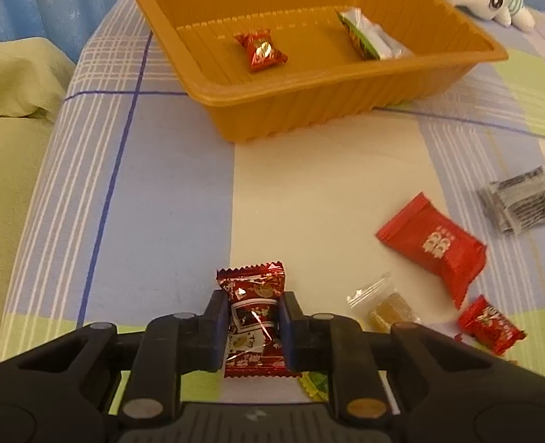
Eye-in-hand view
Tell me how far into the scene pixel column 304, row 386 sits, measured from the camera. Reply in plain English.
Pixel column 304, row 386 sits about 17.5 centimeters away.
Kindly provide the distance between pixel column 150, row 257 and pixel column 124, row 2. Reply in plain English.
It's about 30.3 centimeters.
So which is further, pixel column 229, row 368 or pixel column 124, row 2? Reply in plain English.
That would be pixel column 124, row 2.
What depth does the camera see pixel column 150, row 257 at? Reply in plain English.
The camera is 20.3 centimeters from pixel column 150, row 257.
